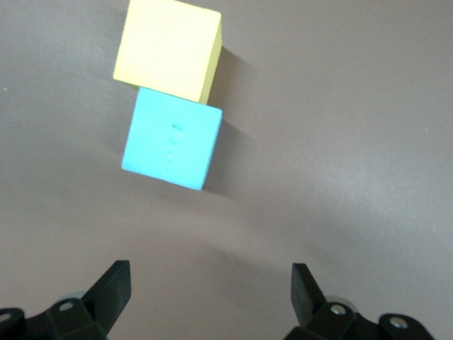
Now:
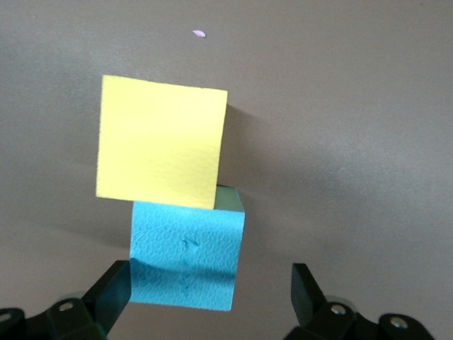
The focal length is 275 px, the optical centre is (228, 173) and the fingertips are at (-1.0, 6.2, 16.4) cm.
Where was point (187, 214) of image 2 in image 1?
[178, 103]
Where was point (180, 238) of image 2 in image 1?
[171, 123]
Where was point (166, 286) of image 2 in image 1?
[154, 160]
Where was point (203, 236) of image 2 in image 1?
[188, 123]
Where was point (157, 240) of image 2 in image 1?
[152, 121]
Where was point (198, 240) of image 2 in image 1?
[184, 126]
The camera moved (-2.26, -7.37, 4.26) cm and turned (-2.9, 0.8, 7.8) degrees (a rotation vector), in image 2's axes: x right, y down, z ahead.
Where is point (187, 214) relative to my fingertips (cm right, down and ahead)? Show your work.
Same point in image 1: (178, 103)
Lens distortion: small
Without the rotation = (178, 103) rotated by (2.9, -0.8, -7.8) degrees = (163, 96)
Disparity in y = 96 - 214 = -118 px
Pixels from centre = 96 - 173 = -77 px
Depth = (focal length * move down - pixels from centre * move ahead) / disparity = (275 * (-7.37) - (-77) * 4.26) / (-118) = (-2026.75 - (-328.02)) / (-118) = -1698.73 / (-118) = 14.4 cm
Right of the camera = (x - centre x) * depth / focal length = (187 - 228) * 14.4 / 275 = -2.1 cm
Down from the camera = (y - centre y) * depth / focal length = (214 - 173) * 14.4 / 275 = 2.1 cm
Offset = (right, down, depth) - fingertips = (-2.1, 2.1, 14.4) - (-1.0, 6.2, 16.4) = (-1.1, -4.1, -2.0) cm
If I closed now, would that point be between the fingertips? no
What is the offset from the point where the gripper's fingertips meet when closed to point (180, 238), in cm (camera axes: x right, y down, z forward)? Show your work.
Same point in image 1: (171, 123)
Lens distortion: small
Without the rotation = (171, 123) rotated by (2.9, -0.8, -7.8) degrees = (159, 117)
Disparity in y = 117 - 238 = -121 px
Pixels from centre = 117 - 173 = -56 px
Depth = (focal length * move down - pixels from centre * move ahead) / disparity = (275 * (-7.37) - (-56) * 4.26) / (-121) = (-2026.75 - (-238.56)) / (-121) = -1788.19 / (-121) = 14.8 cm
Right of the camera = (x - centre x) * depth / focal length = (180 - 228) * 14.8 / 275 = -2.6 cm
Down from the camera = (y - centre y) * depth / focal length = (238 - 173) * 14.8 / 275 = 3.5 cm
Offset = (right, down, depth) - fingertips = (-2.6, 3.5, 14.8) - (-1.0, 6.2, 16.4) = (-1.6, -2.7, -1.6) cm
If I closed now, would that point be between the fingertips? no
